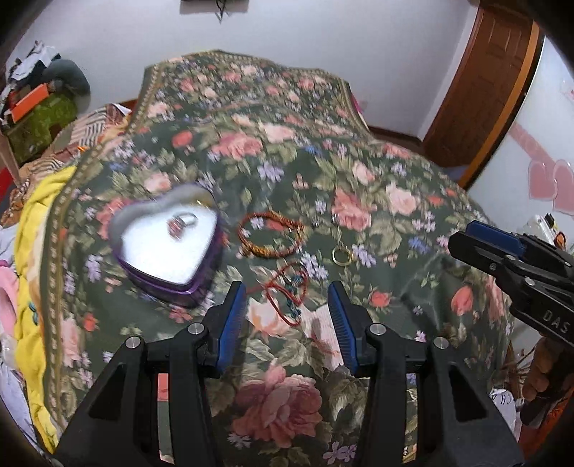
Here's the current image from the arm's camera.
The depth of the surface at 443,143 is 1573 millimetres.
Comparing the surface at 149,382 with the surface at 246,226, the object at greater depth is the surface at 246,226.
In camera coordinates, the surface at 471,271 has a depth of 159 millimetres.
Seen from the camera, the surface at 253,348 lies at a depth of 135 millimetres.
The distance between the lens and the surface at 407,108 is 1621 millimetres.
The surface at 303,75 is at a depth of 652 millimetres.
